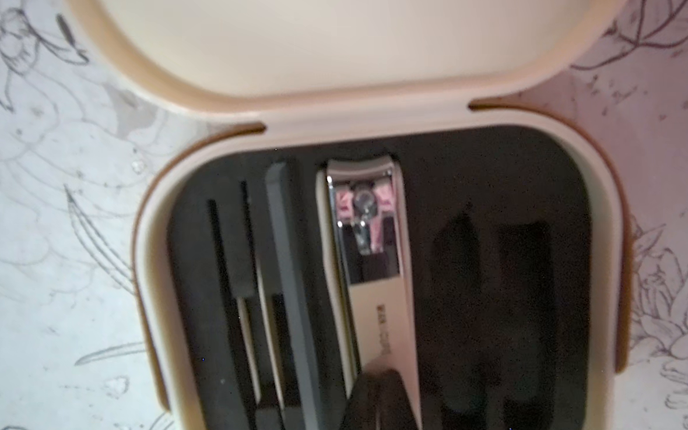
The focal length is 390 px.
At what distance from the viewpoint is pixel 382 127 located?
0.080 metres

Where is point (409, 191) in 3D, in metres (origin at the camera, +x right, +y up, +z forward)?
(0.015, 0.005, 0.087)

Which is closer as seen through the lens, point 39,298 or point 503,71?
point 503,71

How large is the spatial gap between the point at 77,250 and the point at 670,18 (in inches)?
6.28

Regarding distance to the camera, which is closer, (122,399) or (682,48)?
(682,48)

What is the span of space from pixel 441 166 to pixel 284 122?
35 mm

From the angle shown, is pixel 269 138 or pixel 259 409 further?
pixel 259 409

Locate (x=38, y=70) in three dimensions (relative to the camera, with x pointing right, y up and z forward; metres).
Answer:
(-0.073, 0.033, 0.098)

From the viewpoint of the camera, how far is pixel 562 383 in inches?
3.97

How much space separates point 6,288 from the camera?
117mm

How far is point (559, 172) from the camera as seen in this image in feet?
0.273

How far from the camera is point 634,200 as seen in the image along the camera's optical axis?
0.098m

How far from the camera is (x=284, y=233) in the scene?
0.292 ft

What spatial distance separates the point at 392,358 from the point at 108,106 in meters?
0.089

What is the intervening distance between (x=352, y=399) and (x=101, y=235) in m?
0.076

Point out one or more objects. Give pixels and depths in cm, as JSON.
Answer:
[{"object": "cream case", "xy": [604, 254], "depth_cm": 8.7}, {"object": "silver nail clipper", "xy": [371, 254], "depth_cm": 8.8}]

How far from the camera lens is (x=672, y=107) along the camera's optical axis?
0.090m

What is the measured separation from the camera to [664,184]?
3.78 inches
